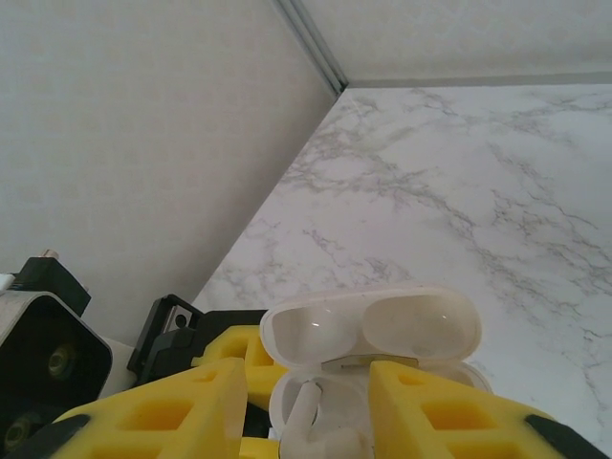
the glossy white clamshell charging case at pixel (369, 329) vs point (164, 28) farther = point (164, 28)
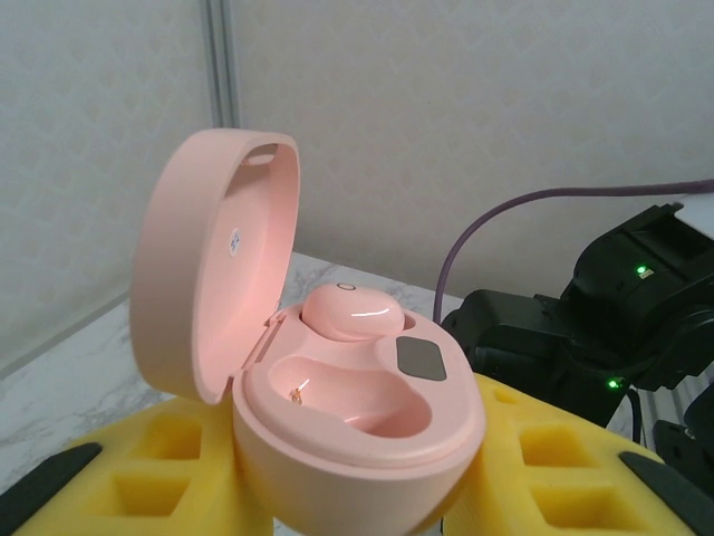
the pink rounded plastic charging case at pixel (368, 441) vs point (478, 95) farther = point (478, 95)
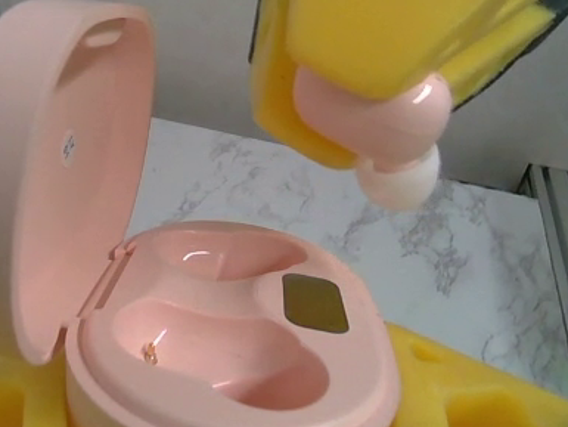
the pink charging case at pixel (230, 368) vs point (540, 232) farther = point (540, 232)
